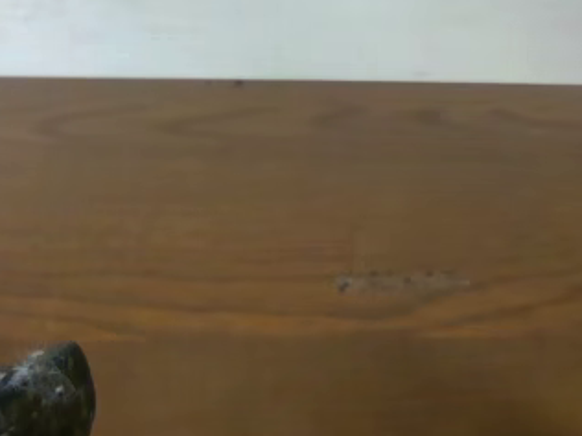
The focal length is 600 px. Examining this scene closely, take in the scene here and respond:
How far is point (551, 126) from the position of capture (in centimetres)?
50.9

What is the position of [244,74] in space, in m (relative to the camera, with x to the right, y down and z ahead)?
(-0.046, -0.145, 0.606)

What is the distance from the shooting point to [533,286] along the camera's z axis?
34.7cm

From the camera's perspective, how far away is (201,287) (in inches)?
14.27

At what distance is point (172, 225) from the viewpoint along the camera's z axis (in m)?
0.415

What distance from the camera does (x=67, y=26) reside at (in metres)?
0.595

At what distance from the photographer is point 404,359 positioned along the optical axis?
31.0cm

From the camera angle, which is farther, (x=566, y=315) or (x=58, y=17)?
(x=58, y=17)

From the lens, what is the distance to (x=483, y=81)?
587 millimetres

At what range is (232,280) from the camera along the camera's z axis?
36.7cm

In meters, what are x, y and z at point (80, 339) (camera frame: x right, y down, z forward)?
(-0.109, 0.063, 0.336)

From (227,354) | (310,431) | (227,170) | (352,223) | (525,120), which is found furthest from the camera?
(525,120)

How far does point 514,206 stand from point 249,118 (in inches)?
9.74

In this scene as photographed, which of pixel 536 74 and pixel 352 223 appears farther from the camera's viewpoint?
pixel 536 74

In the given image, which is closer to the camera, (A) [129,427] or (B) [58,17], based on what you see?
(A) [129,427]

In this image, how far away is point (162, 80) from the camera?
61.2cm

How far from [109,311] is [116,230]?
0.076 meters

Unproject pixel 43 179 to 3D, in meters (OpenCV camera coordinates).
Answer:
(-0.180, -0.029, 0.467)

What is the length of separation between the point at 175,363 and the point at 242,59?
36.2cm

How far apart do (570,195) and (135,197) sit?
317 millimetres

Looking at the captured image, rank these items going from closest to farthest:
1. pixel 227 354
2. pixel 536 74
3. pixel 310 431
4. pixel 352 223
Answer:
1. pixel 310 431
2. pixel 227 354
3. pixel 352 223
4. pixel 536 74

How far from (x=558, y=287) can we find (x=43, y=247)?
1.052 ft
